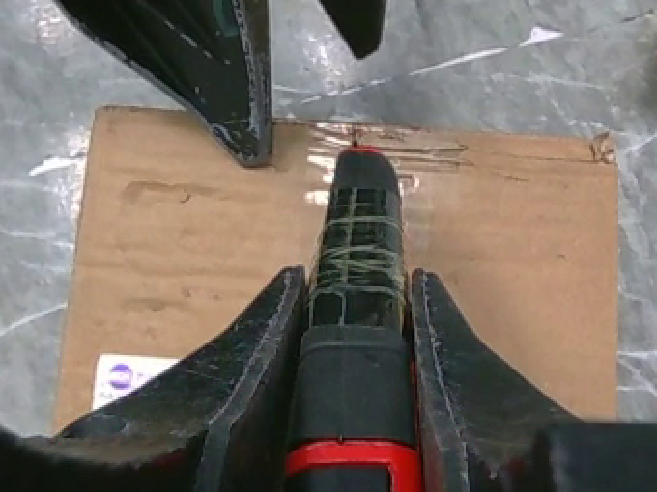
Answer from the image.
Weighing the spot at [238, 402] against the spot at [435, 118] for camera distance, the nearer is the spot at [238, 402].
In this image, the depth of the spot at [420, 2] is roughly 0.458 meters.
From the viewpoint of this photo, the spot at [418, 244] is 0.254 meters away.
The spot at [12, 217] has a depth from the camera of 0.451 meters.
The spot at [267, 190] and the spot at [250, 82] are 0.043 meters apart.
Along the camera's viewing axis, the spot at [267, 190] is 0.258 meters out.
The direct distance between the spot at [12, 217] and the spot at [435, 118] works out to 0.254 meters.
